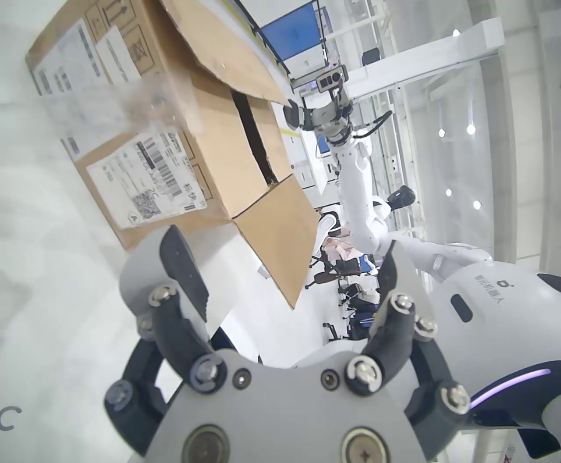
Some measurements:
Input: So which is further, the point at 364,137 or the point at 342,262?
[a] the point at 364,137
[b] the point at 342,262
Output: b
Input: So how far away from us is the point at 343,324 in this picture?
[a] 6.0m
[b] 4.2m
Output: b
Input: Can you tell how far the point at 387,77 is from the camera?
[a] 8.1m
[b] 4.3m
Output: b
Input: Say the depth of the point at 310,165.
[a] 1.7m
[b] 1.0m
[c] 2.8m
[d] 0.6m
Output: a
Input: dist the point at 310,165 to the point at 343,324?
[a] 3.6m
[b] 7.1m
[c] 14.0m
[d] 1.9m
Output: a
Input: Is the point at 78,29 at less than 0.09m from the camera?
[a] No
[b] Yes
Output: a
